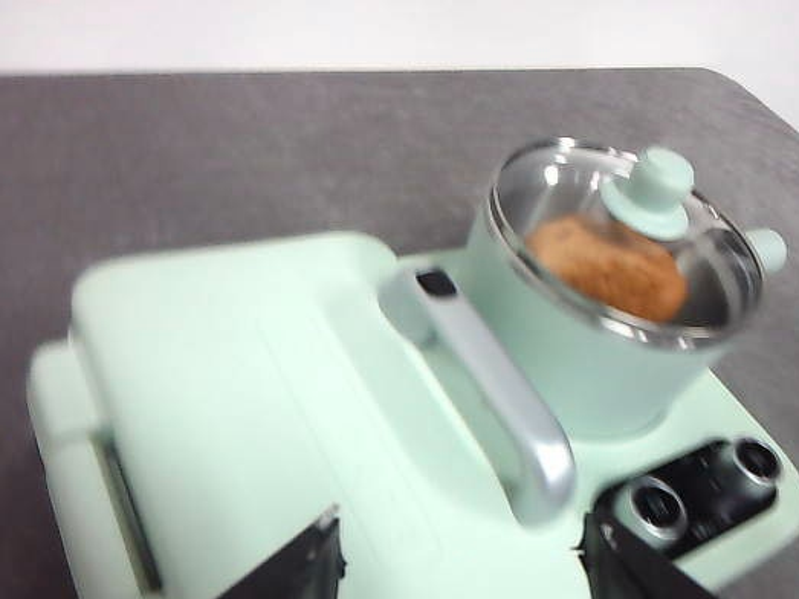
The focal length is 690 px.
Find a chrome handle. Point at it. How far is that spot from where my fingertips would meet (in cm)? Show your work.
Where the fingertips would meet: pixel (463, 508), depth ≈ 13.3 cm
Chrome handle: pixel (524, 443), depth ≈ 28.4 cm
Ahead = object depth - fingertip depth = 28.4 - 13.3 = 15.1 cm
Right of the fingertips ≈ 2.5 cm
Down from the fingertips ≈ 0.4 cm
Total distance = sqrt(ahead^2 + right^2 + down^2) = sqrt(15.1^2 + 2.5^2 + 0.4^2) = 15.3 cm
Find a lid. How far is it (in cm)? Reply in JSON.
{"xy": [599, 190], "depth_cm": 36.0}
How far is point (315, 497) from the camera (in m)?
0.28
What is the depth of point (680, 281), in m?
0.38
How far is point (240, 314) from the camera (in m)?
0.33
